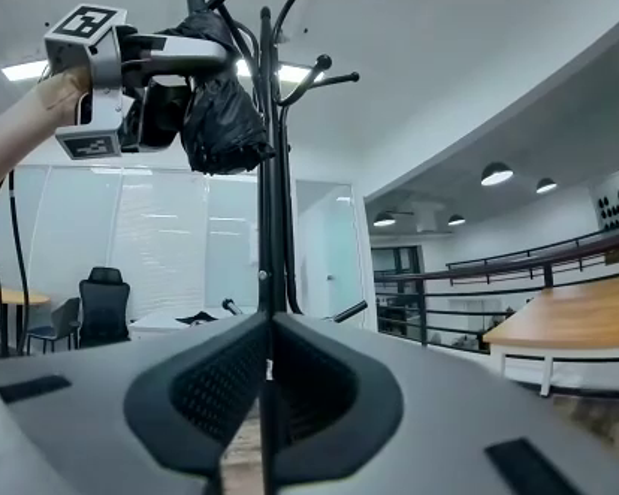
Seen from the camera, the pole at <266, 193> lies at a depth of 32.6 cm.
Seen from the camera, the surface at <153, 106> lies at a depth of 17.7 cm.
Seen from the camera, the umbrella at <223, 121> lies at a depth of 17.5 cm.
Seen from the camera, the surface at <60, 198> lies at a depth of 188.9 cm.
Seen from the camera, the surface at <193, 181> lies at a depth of 268.4 cm.
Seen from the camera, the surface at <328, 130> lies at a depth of 337.5 cm.
